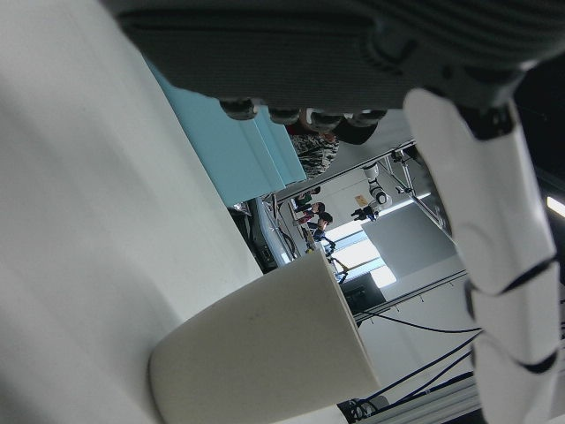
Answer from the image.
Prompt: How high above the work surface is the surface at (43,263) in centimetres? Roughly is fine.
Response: 0 centimeters

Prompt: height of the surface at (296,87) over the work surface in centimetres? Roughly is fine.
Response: 12 centimeters

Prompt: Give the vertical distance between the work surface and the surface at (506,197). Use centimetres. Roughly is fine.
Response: 15 centimeters

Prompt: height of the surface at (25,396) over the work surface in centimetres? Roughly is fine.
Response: 0 centimeters

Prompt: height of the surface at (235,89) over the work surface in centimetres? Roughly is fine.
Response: 11 centimeters

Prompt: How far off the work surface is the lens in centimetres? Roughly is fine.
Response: 11 centimeters

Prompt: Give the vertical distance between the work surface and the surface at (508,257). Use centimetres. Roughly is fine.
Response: 14 centimeters

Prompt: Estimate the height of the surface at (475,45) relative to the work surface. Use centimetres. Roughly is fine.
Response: 14 centimeters

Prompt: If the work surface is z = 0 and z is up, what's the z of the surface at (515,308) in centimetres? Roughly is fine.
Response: 14 centimeters

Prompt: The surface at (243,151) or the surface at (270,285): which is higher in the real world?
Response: the surface at (270,285)

